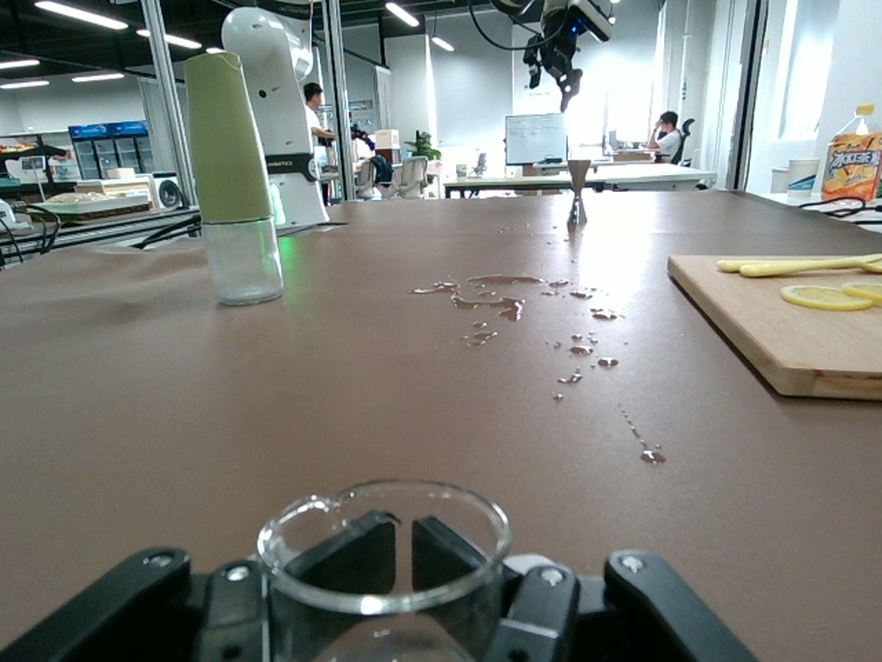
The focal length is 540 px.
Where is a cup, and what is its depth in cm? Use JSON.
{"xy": [383, 571], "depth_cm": 13.2}
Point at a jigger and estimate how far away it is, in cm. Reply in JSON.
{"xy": [576, 166], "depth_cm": 102.4}
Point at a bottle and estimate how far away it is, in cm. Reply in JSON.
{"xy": [856, 148], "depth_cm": 111.3}
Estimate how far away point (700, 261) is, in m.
0.55
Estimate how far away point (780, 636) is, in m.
0.15
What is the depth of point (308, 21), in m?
0.99
